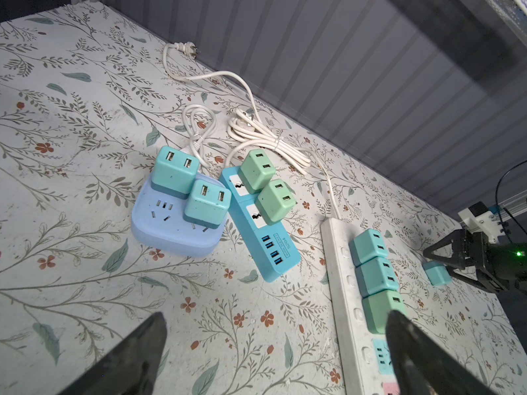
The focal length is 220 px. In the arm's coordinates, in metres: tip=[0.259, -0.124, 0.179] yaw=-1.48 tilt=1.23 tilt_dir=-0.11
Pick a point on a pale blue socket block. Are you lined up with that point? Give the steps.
Pale blue socket block: at (171, 222)
Going straight down, the gripper lands at: (186, 368)
Gap right in the picture ≈ -0.052 m
Gap up in the picture ≈ 0.116 m
Picture right, in the arm's axes = (cos(yaw), sin(yaw)) = (cos(-1.48), sin(-1.48)) = (0.091, -0.996)
Picture up, in the arm's axes = (-sin(yaw), cos(yaw)) = (0.996, 0.091)
Move = gap right · picture right + gap up · picture up = -0.052 · (0.091, -0.996) + 0.116 · (0.996, 0.091) = (0.111, 0.062) m
Goal = tip + move = (0.259, -0.124) + (0.111, 0.062) = (0.370, -0.062) m
Length of the move = √(0.111² + 0.062²) = 0.127 m
Lined up (within 0.02 m)? 0.127 ≥ 0.02, so no
